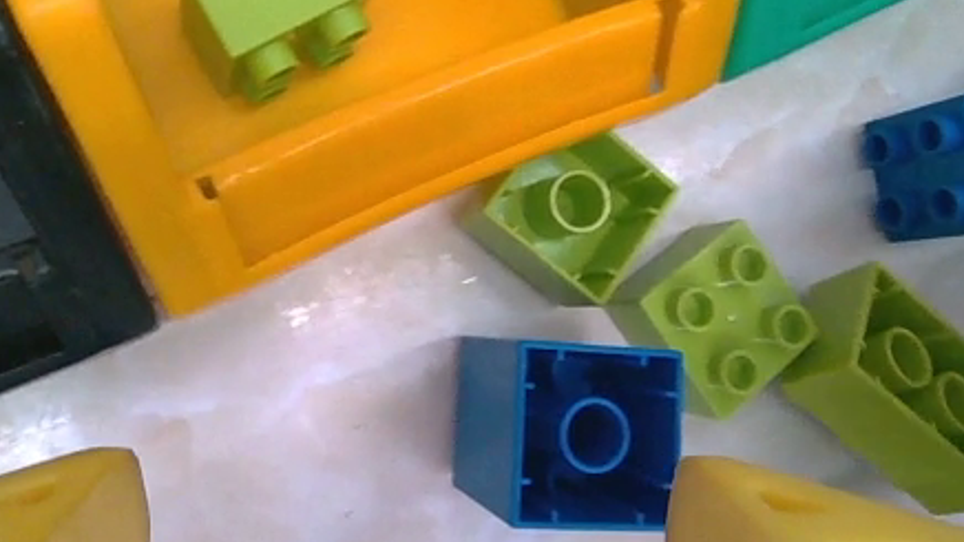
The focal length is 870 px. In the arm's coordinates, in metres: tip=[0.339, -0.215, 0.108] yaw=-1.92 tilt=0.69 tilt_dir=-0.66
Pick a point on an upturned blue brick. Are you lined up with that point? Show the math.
Upturned blue brick: at (569, 432)
Going straight down, the gripper lands at: (295, 428)
Offset right in the picture ≈ 0.047 m
Offset up in the picture ≈ 0.001 m
Picture right, in the arm's axes = (cos(yaw), sin(yaw)) = (cos(-1.92), sin(-1.92)) = (-0.342, -0.940)
Picture up, in the arm's axes = (-sin(yaw), cos(yaw)) = (0.940, -0.342)
Move = offset right * picture right + offset up * picture up = 0.047 * (-0.342, -0.940) + 0.001 * (0.940, -0.342) = (-0.015, -0.045) m
New position = tip + move = (0.339, -0.215) + (-0.015, -0.045) = (0.324, -0.260) m
Length of the move = sqrt((-0.015)^2 + (-0.045)^2) = 0.047 m
Lined up (within 0.02 m)? 0.047 >= 0.02, so no
